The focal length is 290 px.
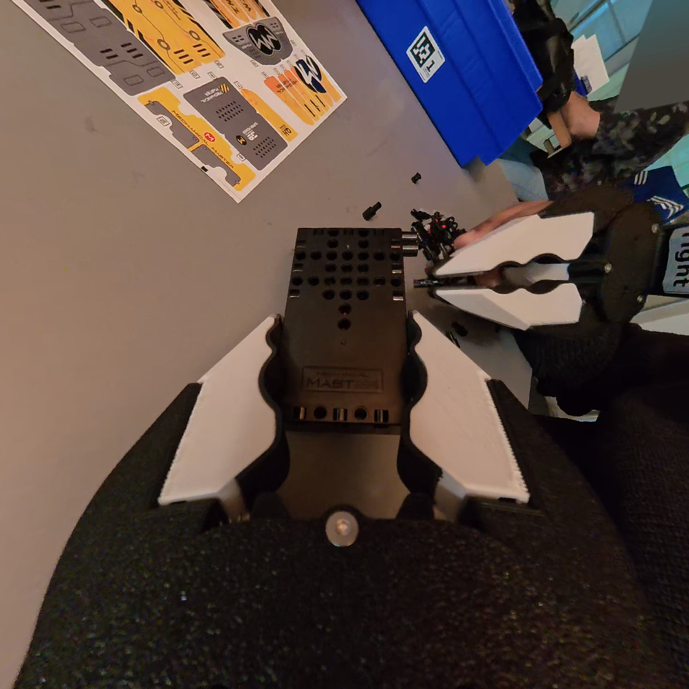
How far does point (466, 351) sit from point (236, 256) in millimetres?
220

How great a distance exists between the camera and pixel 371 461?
169mm

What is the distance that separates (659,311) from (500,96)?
3241 mm

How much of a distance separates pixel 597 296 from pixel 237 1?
31.9 cm

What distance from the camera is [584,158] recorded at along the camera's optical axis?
1.429 meters

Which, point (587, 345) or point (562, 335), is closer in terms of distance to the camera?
point (562, 335)

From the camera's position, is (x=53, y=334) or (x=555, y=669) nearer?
(x=555, y=669)

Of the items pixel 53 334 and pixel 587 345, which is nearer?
pixel 53 334

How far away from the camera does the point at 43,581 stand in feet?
0.273

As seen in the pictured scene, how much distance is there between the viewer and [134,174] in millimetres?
130

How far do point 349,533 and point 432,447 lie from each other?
0.029 metres

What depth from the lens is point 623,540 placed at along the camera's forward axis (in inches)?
7.55

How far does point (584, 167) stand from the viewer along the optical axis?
1.452 meters

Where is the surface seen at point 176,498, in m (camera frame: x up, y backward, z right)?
(-0.032, -0.060, -0.035)

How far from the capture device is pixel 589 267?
0.590ft

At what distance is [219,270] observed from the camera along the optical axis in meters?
0.143

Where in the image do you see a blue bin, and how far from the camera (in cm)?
(466, 75), 34.2 cm

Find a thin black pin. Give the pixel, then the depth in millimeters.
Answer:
(424, 283), 155 millimeters

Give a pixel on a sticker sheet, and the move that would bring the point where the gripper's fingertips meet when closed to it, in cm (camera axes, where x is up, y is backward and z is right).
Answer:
[208, 92], offset (13.3, -1.7, -8.0)

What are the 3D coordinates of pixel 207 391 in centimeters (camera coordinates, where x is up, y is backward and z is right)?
(-1.4, -8.7, -4.1)
